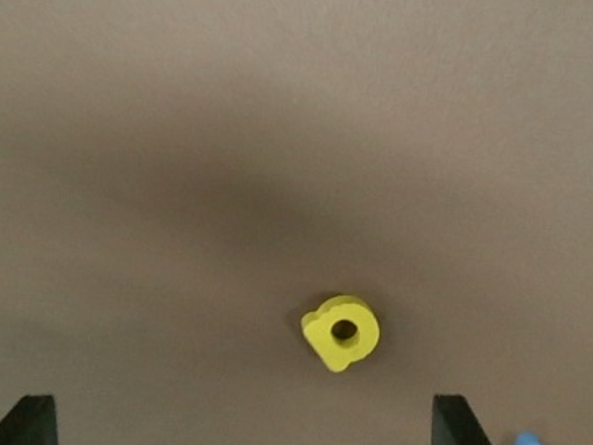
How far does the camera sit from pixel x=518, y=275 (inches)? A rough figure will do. 10
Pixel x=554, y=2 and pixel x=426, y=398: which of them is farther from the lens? pixel x=426, y=398
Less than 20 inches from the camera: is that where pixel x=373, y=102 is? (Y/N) Y
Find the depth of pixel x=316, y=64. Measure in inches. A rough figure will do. 8
